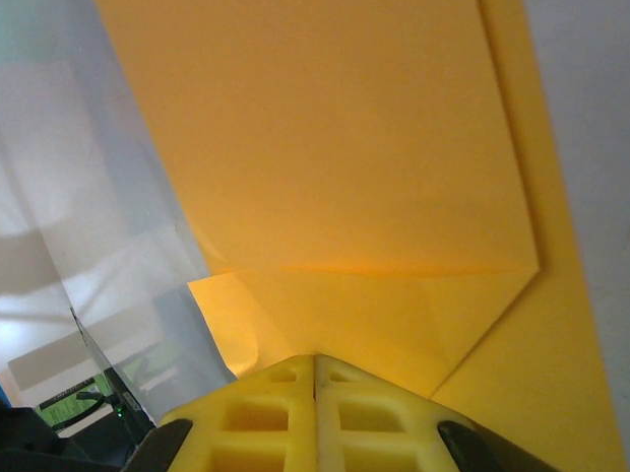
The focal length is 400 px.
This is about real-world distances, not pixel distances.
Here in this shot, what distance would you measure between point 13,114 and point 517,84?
43.6cm

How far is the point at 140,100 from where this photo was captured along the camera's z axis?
0.110 meters

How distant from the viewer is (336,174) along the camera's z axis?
6.5 centimetres

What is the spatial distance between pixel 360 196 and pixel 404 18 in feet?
0.084

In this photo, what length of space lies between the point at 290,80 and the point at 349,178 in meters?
0.019

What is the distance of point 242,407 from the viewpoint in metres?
0.071

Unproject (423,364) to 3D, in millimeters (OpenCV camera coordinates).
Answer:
(18, 21, 67)

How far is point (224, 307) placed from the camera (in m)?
0.110

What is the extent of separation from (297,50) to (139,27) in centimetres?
5.5

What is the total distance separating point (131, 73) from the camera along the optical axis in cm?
10.6

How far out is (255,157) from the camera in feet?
0.260

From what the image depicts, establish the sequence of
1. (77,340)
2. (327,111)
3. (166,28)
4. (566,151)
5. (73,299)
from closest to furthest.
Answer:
1. (566,151)
2. (327,111)
3. (166,28)
4. (73,299)
5. (77,340)

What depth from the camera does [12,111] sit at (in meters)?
0.344

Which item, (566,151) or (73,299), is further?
(73,299)

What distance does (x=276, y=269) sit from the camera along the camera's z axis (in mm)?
90

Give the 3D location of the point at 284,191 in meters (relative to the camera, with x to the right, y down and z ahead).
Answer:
(-0.006, -0.009, 0.077)

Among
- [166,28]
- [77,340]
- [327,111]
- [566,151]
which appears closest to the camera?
[566,151]

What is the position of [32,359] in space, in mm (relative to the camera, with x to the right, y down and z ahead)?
(-447, 196, 619)

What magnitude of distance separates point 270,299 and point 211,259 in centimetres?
2.8

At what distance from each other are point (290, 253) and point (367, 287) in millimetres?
21

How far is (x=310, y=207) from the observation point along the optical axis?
0.239 ft

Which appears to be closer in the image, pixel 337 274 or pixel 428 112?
pixel 428 112

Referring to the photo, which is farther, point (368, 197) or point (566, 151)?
point (368, 197)
